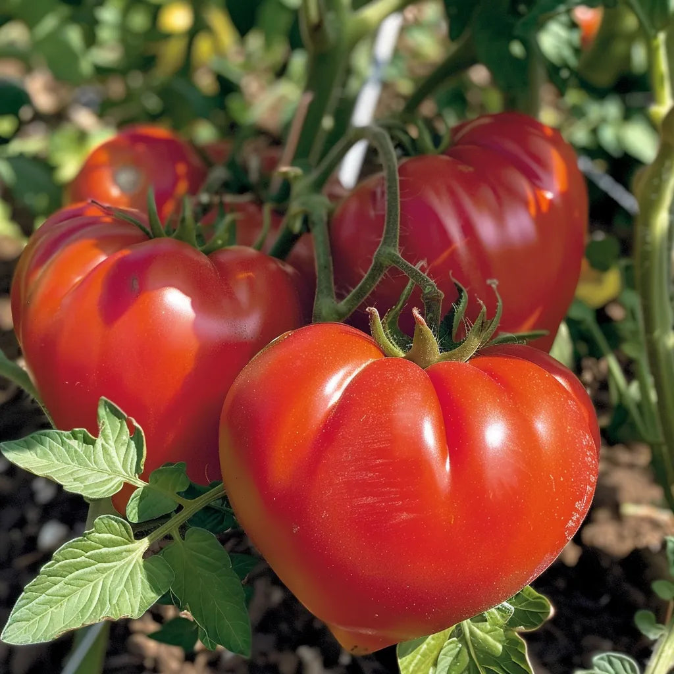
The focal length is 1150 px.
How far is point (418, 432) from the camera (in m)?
0.287
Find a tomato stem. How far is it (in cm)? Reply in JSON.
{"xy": [381, 253], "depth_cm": 33.6}
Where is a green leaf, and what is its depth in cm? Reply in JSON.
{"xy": [210, 589], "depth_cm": 30.6}
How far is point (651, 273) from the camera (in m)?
0.413
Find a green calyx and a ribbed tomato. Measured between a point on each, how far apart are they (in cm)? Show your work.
Green calyx: at (447, 332), depth ≈ 32.8 cm
Ribbed tomato: at (143, 328), depth ≈ 33.5 cm
Gap in the image plane ≈ 8.8 cm
Depth gap = 33.5 - 32.8 = 0.7 cm
Straight-line distance = √(gap in the image plane² + depth gap²) = √(8.8² + 0.7²) = 8.8 cm
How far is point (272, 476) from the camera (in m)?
0.295
